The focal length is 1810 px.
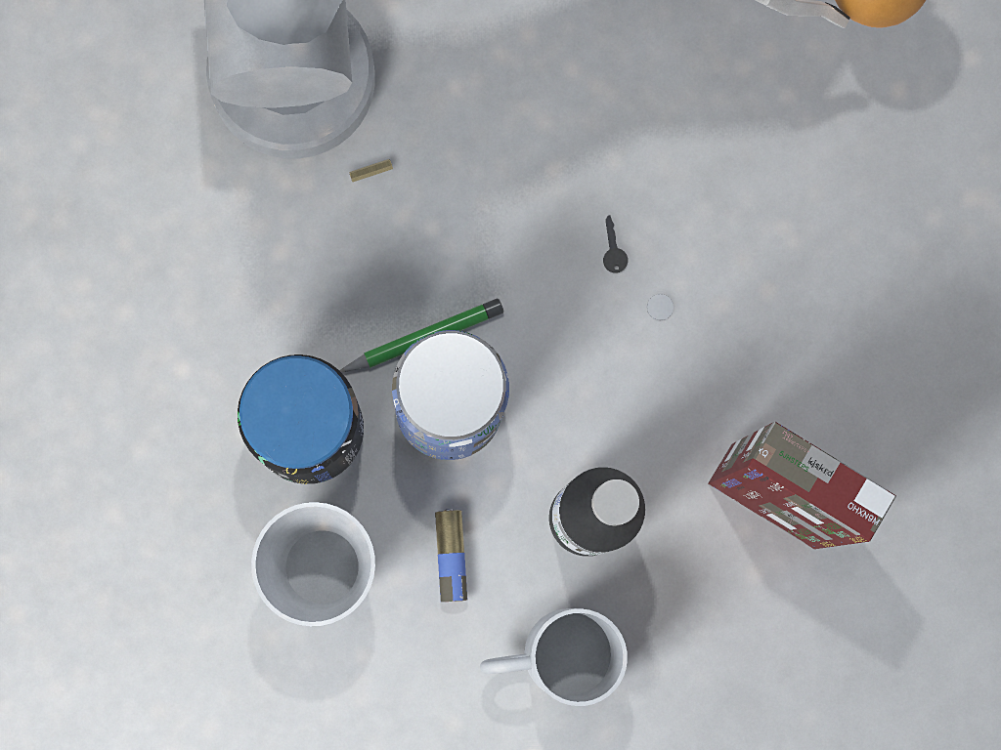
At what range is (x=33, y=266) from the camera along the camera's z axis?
1.43 meters

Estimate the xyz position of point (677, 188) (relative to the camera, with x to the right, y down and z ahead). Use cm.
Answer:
(14.3, -15.0, 146.2)

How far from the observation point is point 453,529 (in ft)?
4.59

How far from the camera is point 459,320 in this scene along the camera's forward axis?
4.687ft

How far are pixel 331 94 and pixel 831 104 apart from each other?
0.42m

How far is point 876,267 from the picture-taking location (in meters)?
1.46

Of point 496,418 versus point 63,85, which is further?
point 63,85

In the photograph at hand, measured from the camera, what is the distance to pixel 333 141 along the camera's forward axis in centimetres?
143.2

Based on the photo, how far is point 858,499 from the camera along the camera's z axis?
1250mm

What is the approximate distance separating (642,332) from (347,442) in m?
0.28

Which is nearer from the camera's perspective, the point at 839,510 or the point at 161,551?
the point at 839,510

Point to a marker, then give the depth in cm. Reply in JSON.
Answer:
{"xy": [407, 340], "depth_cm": 142.5}

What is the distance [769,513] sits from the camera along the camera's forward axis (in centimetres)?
138.8

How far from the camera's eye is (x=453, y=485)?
142.5 centimetres

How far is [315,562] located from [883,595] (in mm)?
447

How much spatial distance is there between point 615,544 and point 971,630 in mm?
336

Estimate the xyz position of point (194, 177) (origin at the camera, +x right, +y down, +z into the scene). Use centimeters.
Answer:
(-24.5, -15.8, 144.8)
